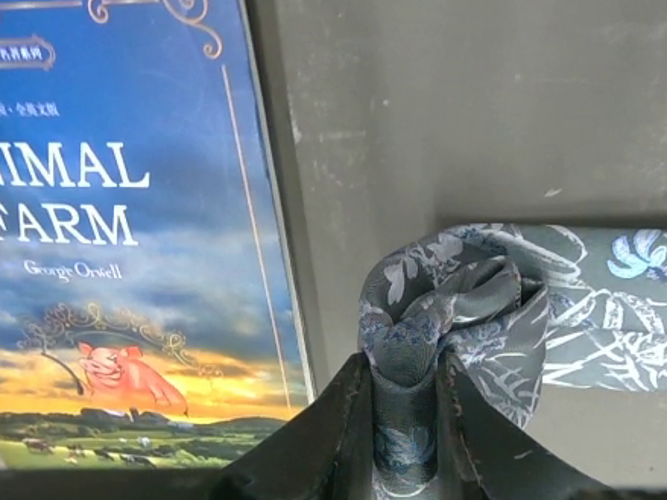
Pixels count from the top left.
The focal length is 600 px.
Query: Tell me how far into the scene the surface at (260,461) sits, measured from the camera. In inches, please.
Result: Around 3.2 in.
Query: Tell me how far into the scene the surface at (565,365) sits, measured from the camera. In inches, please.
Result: Around 6.9 in.
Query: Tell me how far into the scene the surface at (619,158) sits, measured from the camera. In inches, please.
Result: Around 5.9 in.
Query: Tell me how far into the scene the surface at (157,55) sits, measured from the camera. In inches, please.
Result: Around 6.3 in.
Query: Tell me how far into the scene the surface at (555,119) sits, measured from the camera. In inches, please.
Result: Around 5.9 in.
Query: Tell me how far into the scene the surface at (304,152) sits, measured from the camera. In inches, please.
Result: Around 6.8 in.
